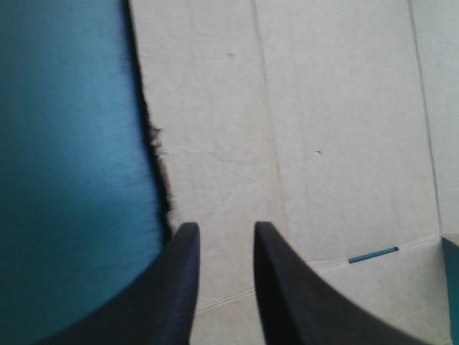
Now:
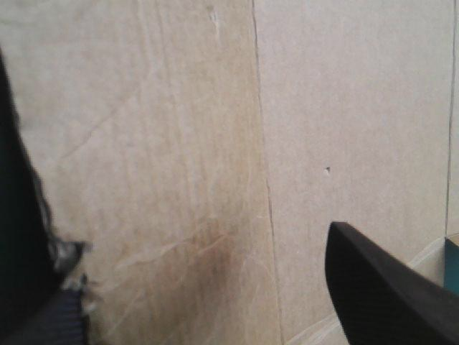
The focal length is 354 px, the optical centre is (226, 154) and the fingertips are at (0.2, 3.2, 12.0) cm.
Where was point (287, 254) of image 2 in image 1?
[291, 200]
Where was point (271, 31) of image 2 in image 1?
[274, 66]
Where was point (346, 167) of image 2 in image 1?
[333, 154]
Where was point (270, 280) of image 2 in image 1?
[279, 212]
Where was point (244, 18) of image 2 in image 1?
[254, 60]
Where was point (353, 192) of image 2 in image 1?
[340, 171]
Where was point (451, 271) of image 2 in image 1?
[452, 266]
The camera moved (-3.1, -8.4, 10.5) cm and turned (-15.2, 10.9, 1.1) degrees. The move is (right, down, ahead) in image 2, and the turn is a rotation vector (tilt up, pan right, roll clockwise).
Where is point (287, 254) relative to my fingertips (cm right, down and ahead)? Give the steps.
Same point in image 1: (291, 200)
Lens distortion: small
Without the rotation = (291, 200) rotated by (15.2, -10.9, -1.1) degrees = (223, 105)
Disparity in y = 105 - 254 = -149 px
Pixels from centre = 105 - 154 = -49 px
Depth = (focal length × move down - pixels from centre × move ahead) / disparity = (354 × (-8.4) - (-49) × 10.5) / (-149) = (-2973.6 - (-514.5)) / (-149) = -2459.1 / (-149) = 16.5 cm
Right of the camera = (x - centre x) × depth / focal length = (287 - 226) × 16.5 / 354 = 2.8 cm
Down from the camera = (y - centre y) × depth / focal length = (254 - 154) × 16.5 / 354 = 4.7 cm
Offset = (right, down, depth) - fingertips = (2.8, 4.7, 16.5) - (0.2, 3.2, 12.0) = (2.6, 1.5, 4.5) cm
Between the fingers? no
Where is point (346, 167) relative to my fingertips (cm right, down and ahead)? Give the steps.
Same point in image 1: (333, 154)
Lens distortion: small
Without the rotation = (333, 154) rotated by (15.2, -10.9, -1.1) degrees = (264, 58)
Disparity in y = 58 - 167 = -109 px
Pixels from centre = 58 - 154 = -96 px
Depth = (focal length × move down - pixels from centre × move ahead) / disparity = (354 × (-8.4) - (-96) × 10.5) / (-109) = (-2973.6 - (-1008)) / (-109) = -1965.6 / (-109) = 18.0 cm
Right of the camera = (x - centre x) × depth / focal length = (346 - 226) × 18.0 / 354 = 6.1 cm
Down from the camera = (y - centre y) × depth / focal length = (167 - 154) × 18.0 / 354 = 0.7 cm
Offset = (right, down, depth) - fingertips = (6.1, 0.7, 18.0) - (0.2, 3.2, 12.0) = (5.9, -2.5, 6.0) cm
Between the fingers? no
